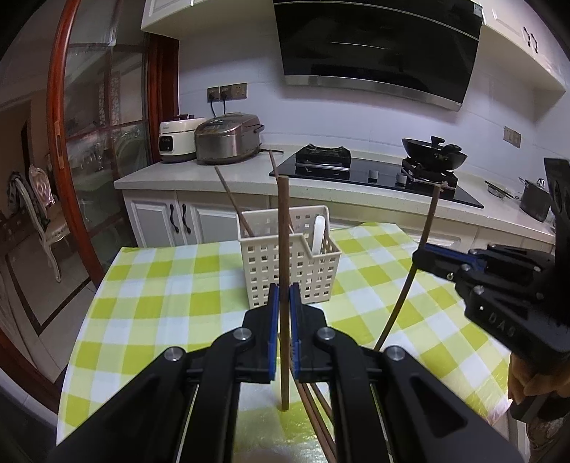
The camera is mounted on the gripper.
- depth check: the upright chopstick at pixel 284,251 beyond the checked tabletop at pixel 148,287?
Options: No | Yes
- No
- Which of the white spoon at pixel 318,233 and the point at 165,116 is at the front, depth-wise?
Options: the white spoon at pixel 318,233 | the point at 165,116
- the white spoon at pixel 318,233
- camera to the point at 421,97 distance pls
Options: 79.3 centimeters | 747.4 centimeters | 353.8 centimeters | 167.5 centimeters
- 79.3 centimeters
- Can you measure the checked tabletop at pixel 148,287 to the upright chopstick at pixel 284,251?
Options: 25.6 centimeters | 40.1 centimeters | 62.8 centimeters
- 40.1 centimeters
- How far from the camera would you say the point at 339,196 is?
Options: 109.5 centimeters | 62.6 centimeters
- 62.6 centimeters
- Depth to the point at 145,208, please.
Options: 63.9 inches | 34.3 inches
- 34.3 inches
